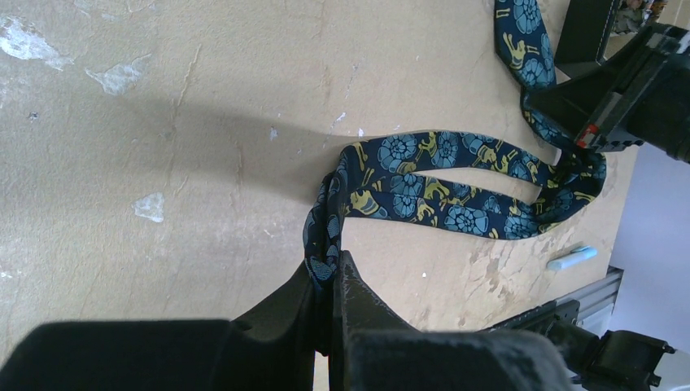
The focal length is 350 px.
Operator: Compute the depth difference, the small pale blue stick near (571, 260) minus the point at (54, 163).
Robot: 34.9 centimetres
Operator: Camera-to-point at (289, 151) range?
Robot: 23.8 centimetres
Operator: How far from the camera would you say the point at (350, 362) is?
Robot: 3.2 centimetres
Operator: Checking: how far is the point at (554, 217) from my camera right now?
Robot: 40.9 centimetres
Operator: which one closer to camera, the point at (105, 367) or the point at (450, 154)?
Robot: the point at (105, 367)
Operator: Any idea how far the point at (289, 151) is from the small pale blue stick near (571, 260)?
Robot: 48.2 centimetres
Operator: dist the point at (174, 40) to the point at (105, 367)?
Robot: 19.8 centimetres
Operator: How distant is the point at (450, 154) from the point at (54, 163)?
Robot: 28.5 centimetres
